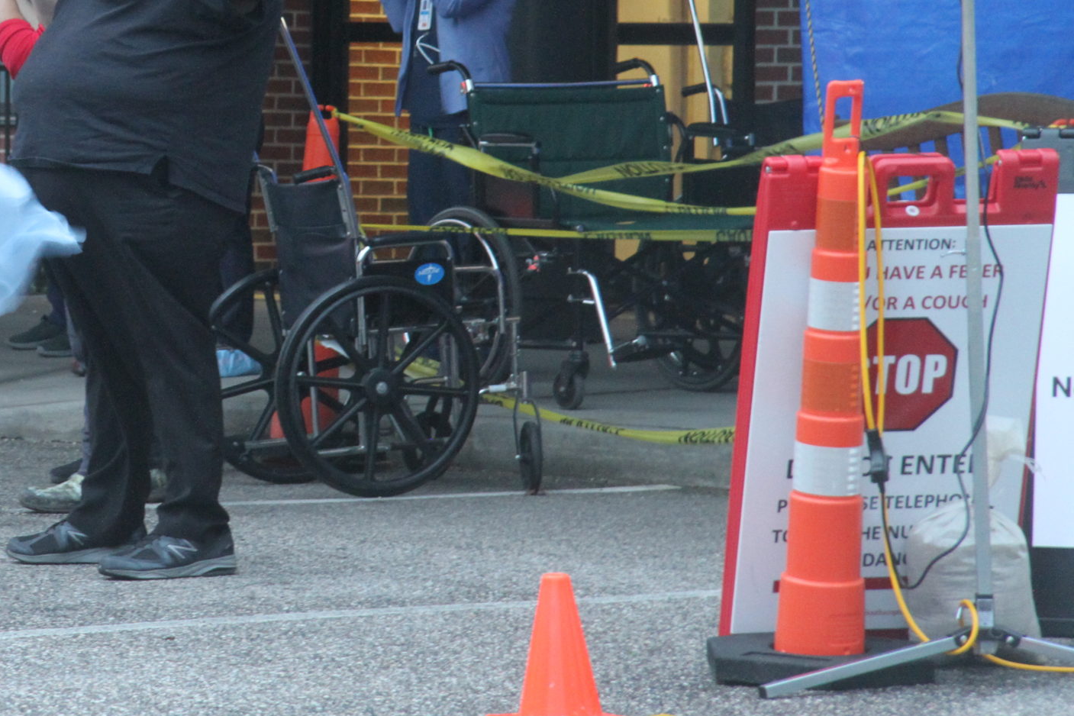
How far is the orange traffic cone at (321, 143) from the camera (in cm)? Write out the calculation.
Edges: (319, 107), (320, 168)
Actual size ≈ 20.4 cm
Size in the image = sqrt((320 - 319)^2 + (168 - 107)^2) = 61 px
Focal length ≈ 5270 px
Depth = focal length * actual size / size in the image = 5270 * 20.4 / 61 = 1762.4 cm
